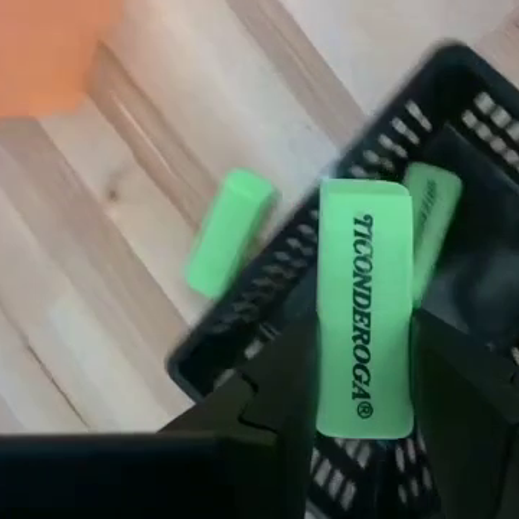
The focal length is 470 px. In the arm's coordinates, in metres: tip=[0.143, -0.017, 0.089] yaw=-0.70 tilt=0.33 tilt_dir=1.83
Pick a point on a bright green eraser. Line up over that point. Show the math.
Bright green eraser: at (364, 289)
Spot straight below the gripper: (371, 336)
Gap right in the image ≈ -0.002 m
Gap up in the image ≈ 0.013 m
Image right, in the arm's axes = (cos(yaw), sin(yaw)) = (cos(-0.70), sin(-0.70)) = (0.765, -0.644)
Image up, in the arm's axes = (-sin(yaw), cos(yaw)) = (0.644, 0.765)
Move = gap right × image right + gap up × image up = -0.002 × (0.765, -0.644) + 0.013 × (0.644, 0.765) = (0.007, 0.011) m
Target = tip + move = (0.143, -0.017) + (0.007, 0.011) = (0.150, -0.006) m
Length of the move = √(0.007² + 0.011²) = 0.013 m
Lined up already (within 0.02 m)? 0.013 < 0.02, so yes
